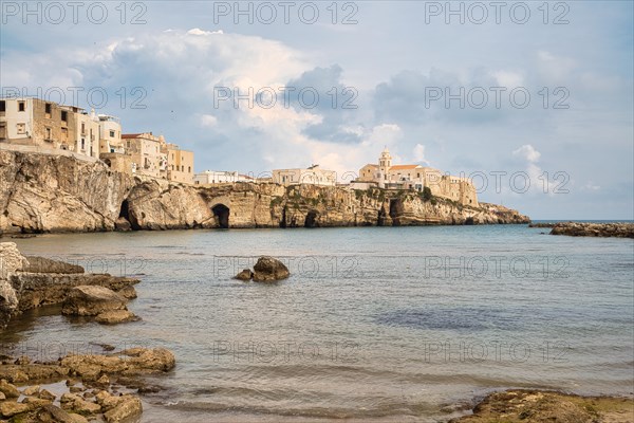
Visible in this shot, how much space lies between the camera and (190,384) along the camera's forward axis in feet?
42.7

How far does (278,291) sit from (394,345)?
12655 millimetres

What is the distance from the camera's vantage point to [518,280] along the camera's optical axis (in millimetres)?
34094

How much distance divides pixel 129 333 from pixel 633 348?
15778 mm

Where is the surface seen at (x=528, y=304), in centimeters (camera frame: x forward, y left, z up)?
(2505, -951, -415)

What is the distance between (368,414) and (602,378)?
21.8 ft

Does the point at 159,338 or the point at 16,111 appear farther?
the point at 16,111

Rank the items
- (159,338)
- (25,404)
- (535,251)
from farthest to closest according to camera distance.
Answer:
(535,251) > (159,338) > (25,404)

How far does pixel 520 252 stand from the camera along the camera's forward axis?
59094 mm

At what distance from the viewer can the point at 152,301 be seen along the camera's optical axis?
24766 millimetres

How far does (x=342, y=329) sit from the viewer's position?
19.4m

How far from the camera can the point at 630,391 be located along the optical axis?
42.2 ft

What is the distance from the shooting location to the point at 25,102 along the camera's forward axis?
3110 inches

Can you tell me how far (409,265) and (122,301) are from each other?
25.9 metres

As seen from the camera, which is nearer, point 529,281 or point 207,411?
point 207,411

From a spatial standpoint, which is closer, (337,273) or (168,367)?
(168,367)

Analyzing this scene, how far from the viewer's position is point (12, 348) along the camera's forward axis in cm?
1605

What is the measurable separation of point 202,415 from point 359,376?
431 centimetres

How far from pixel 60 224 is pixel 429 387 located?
74.5 meters

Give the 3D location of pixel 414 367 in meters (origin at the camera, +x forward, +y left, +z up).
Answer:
(14.66, -2.57, -4.10)

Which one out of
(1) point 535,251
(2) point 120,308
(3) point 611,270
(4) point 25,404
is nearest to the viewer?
(4) point 25,404

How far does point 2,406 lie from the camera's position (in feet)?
33.8

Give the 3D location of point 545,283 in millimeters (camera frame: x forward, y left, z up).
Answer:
(32562, -13352, -4225)
